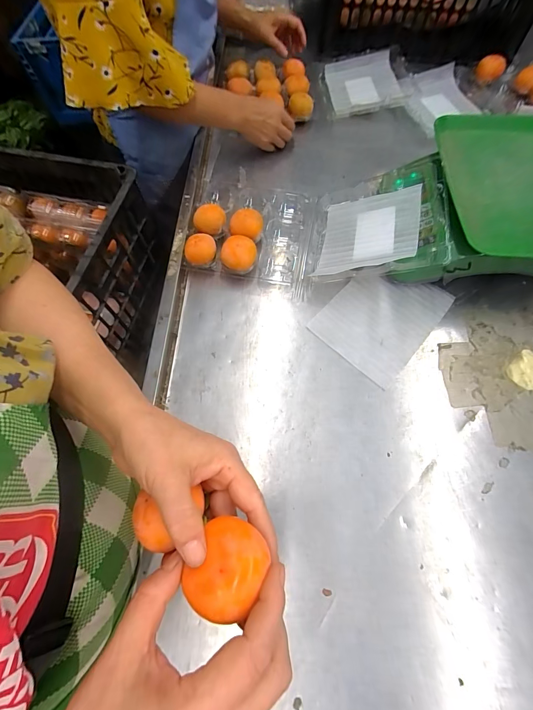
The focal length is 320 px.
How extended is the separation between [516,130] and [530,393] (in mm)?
449

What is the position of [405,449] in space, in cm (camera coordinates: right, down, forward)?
(18.9, 12.8, 43.5)

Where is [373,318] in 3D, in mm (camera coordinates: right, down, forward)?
(169, -58, 508)

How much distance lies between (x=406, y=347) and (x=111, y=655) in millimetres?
473

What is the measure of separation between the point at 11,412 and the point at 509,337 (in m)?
0.619

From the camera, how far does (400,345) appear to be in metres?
0.496

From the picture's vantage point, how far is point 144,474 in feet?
0.661

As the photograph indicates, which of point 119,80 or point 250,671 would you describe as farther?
point 119,80

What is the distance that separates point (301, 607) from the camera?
360 millimetres

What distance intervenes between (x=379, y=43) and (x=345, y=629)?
1293 millimetres

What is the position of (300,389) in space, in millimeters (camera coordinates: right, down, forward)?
(50, 50, 466)

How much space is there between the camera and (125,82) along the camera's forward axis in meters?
0.499

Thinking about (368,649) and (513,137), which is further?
(513,137)

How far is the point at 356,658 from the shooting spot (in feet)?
1.129

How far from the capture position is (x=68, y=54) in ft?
1.486

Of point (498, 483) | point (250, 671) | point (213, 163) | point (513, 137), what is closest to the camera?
point (250, 671)

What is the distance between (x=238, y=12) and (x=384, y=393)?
1.000 m

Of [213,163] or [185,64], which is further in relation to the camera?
[213,163]

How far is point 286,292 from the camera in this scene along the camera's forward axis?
0.541 meters

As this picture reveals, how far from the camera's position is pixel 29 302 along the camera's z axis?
259 millimetres

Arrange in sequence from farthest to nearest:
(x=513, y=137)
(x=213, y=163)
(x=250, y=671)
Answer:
(x=213, y=163) → (x=513, y=137) → (x=250, y=671)

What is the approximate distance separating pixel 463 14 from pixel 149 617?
51.14 inches

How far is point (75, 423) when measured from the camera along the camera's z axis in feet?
1.010
